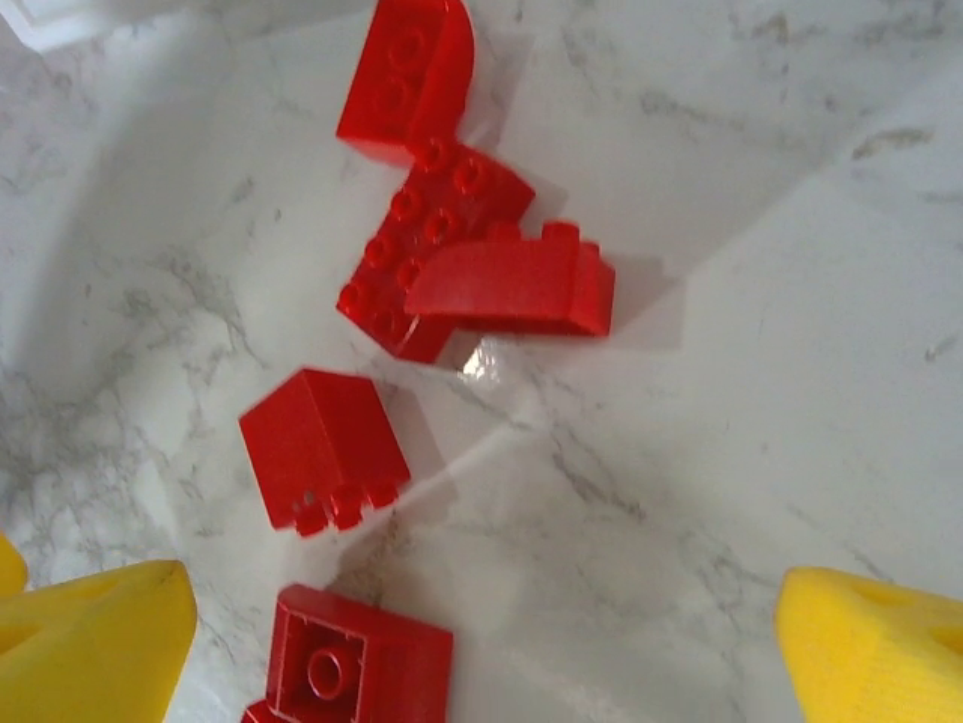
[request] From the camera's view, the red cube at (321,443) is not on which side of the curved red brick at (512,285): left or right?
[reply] Right
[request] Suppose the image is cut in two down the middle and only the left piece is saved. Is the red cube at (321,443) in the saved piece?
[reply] Yes
